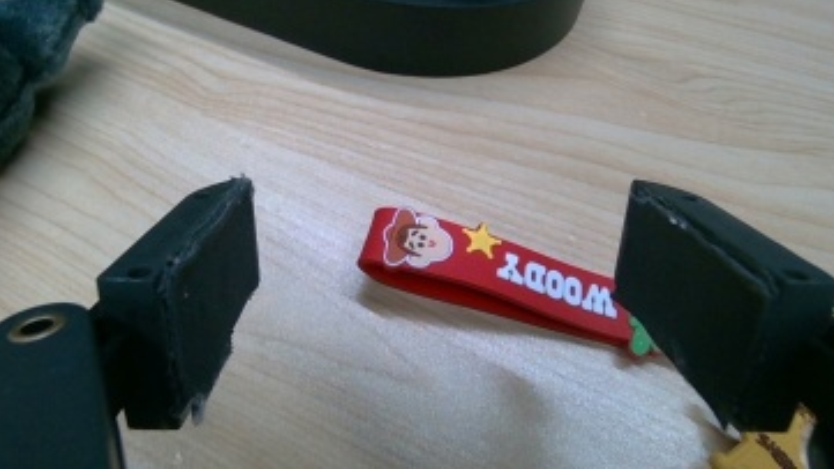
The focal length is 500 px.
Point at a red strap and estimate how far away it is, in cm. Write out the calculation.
Location: (433, 257)
Opposite edges: (500, 314), (519, 247)
Size in the image = √((519 − 500)² + (314 − 247)²) = 70 px
Actual size ≈ 1.8 cm
Depth = focal length × actual size / size in the image = 500 × 1.8 / 70 = 12.9 cm
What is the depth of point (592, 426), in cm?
11.5
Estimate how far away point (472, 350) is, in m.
0.124
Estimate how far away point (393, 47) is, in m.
0.179
